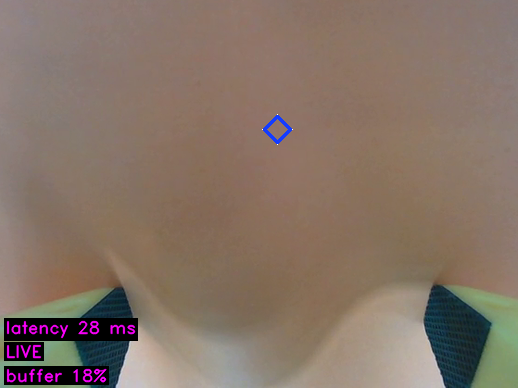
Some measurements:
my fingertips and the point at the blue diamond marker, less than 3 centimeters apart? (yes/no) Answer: No.
